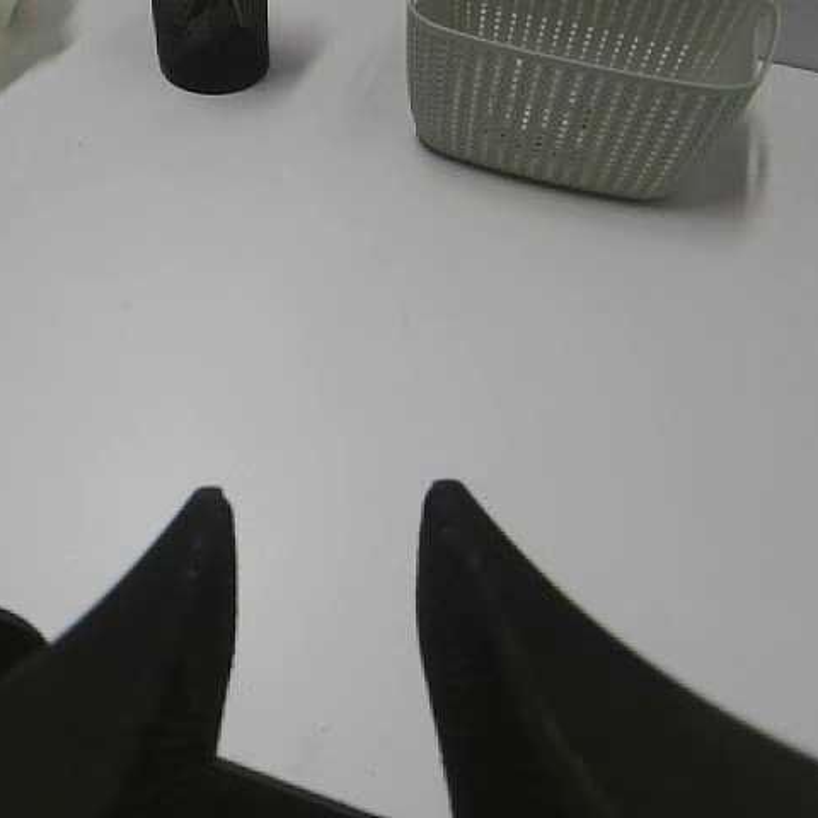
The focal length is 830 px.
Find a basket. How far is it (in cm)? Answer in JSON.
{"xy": [588, 94], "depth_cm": 46.0}
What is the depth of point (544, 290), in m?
0.468
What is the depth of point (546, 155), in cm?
50.2
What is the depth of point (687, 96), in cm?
44.8
